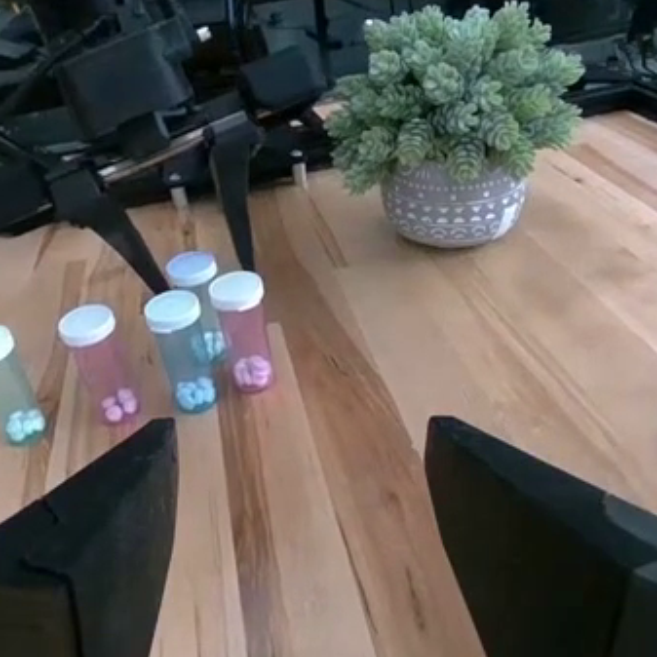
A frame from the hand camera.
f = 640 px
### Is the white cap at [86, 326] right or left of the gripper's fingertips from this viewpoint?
Left

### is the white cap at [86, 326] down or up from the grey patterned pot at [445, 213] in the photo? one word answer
Down

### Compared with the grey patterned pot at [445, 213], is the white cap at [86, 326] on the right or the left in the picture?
Left

